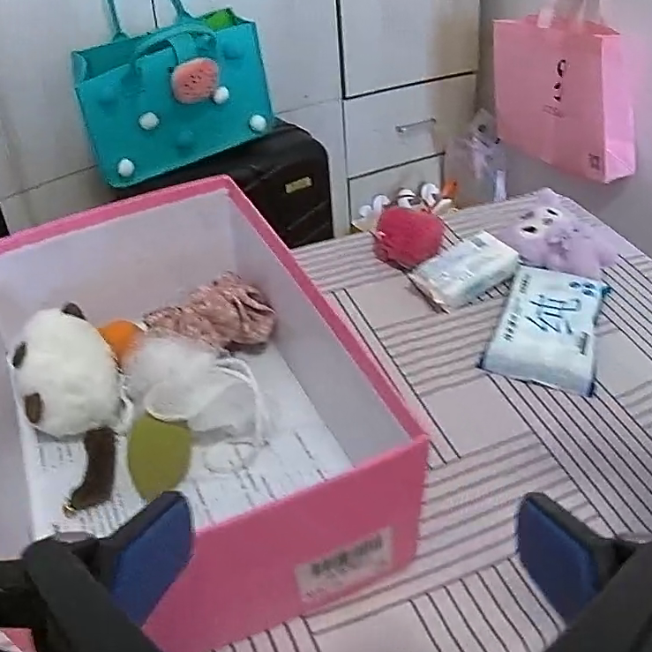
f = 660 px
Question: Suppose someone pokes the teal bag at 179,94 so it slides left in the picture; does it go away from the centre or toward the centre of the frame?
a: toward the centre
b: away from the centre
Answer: b: away from the centre

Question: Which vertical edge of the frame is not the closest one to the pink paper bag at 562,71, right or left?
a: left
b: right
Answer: a: left

